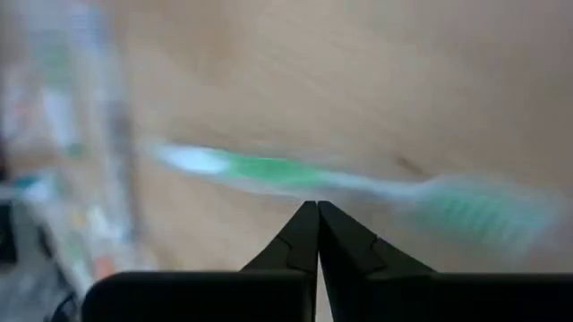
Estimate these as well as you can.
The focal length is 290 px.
How far is the green-handled toothbrush @ (295, 174) away from point (251, 24)?
71 millimetres

How far is point (64, 156) away from point (260, 173)?
326 millimetres

How far is point (72, 194) away from point (165, 168)?
231 millimetres

